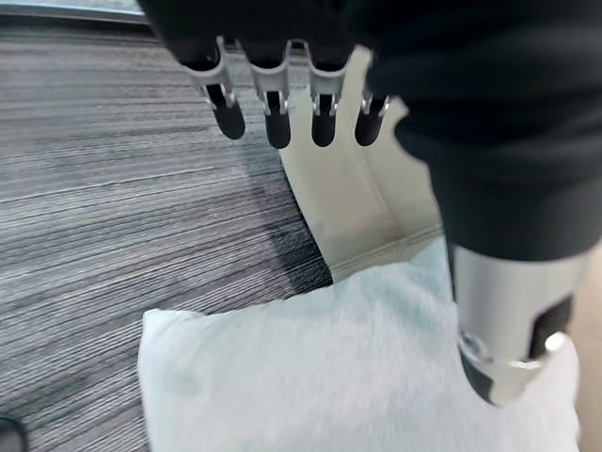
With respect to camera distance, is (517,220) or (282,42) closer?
(517,220)

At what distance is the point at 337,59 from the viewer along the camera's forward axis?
129 mm

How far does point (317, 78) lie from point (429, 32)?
113 millimetres

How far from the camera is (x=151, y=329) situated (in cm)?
32.5

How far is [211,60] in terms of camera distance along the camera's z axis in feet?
0.341

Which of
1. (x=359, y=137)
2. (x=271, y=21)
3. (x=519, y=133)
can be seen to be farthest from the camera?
(x=359, y=137)

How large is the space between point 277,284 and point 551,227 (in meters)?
0.400

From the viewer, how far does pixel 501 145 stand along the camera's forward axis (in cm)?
4.9

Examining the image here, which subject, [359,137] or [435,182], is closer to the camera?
[435,182]

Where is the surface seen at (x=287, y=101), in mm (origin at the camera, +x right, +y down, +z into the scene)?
(-11, -78, 162)

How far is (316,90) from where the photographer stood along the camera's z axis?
15.8cm

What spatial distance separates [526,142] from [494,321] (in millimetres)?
41

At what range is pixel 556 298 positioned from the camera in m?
0.061

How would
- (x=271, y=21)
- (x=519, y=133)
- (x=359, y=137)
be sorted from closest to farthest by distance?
(x=519, y=133) < (x=271, y=21) < (x=359, y=137)

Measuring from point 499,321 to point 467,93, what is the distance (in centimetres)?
5.0

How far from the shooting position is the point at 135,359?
1.056 feet

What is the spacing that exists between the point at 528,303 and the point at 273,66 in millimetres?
128

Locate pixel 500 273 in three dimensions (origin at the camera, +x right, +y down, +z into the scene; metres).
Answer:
(0.040, 0.006, 0.062)

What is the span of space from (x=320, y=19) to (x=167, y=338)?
31.9 centimetres

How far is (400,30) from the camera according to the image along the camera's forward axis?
50mm

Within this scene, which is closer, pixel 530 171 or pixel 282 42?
pixel 530 171

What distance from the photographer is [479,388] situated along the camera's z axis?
0.085m

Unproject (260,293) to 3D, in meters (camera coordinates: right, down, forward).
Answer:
(-0.068, 0.072, 0.419)
